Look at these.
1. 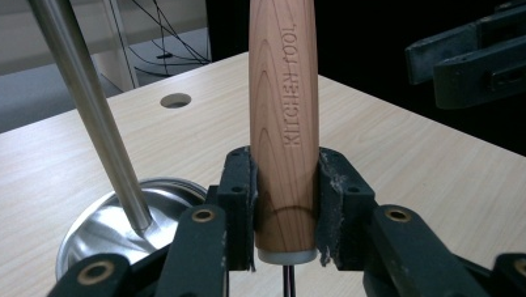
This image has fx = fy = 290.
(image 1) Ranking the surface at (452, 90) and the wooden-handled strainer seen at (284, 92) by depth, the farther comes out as the surface at (452, 90).
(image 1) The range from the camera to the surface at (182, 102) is 45.8 centimeters.
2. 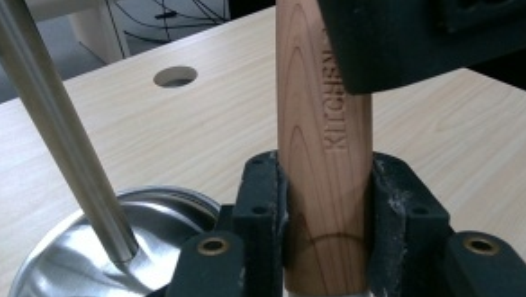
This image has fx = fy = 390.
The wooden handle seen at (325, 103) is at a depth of 8.1 centimeters.
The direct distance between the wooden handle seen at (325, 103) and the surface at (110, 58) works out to 154.6 centimeters.
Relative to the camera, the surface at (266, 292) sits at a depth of 7.4 centimeters.
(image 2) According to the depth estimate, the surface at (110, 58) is 148.3 centimeters from the camera.
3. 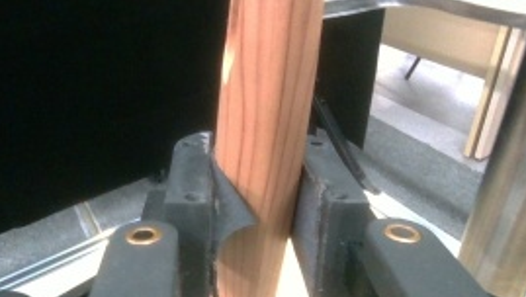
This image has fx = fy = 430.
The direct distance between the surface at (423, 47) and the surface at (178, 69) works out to 92.6 centimeters.
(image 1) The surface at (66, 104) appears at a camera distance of 155.7 centimeters.
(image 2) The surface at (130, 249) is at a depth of 25.1 centimeters.
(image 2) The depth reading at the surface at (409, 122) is 37.6 centimeters.
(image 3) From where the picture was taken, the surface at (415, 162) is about 162.1 centimeters away.
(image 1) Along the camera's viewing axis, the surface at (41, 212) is 27.8 centimeters out.
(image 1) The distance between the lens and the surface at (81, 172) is 32.4 centimeters.
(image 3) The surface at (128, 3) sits 102.3 centimeters from the camera.
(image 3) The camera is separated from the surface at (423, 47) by 160.9 centimeters.
